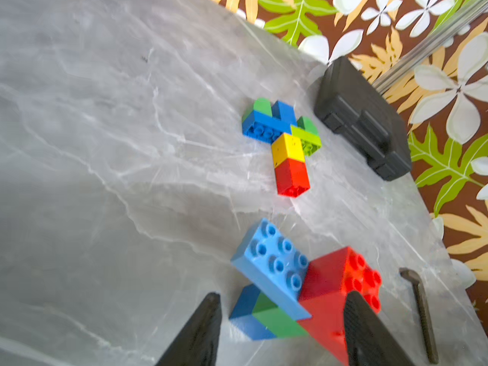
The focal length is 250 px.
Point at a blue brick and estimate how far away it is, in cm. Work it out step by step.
Position in the image: (267, 259)
Endpoints: (262, 292), (299, 252)
Apparent span = √((299 − 262)² + (292 − 252)²) = 54 px
Real span ≈ 3.6 cm
Distance = focal length × real span / apparent span = 250 × 3.6 / 54 = 16.7 cm
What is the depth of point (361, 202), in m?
0.46
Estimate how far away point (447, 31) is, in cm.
69.0
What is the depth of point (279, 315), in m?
0.19
